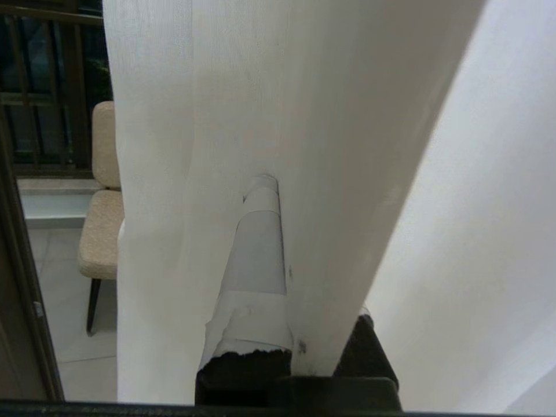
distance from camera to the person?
Person not found
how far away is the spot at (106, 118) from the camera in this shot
1.63 metres
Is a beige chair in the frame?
Yes
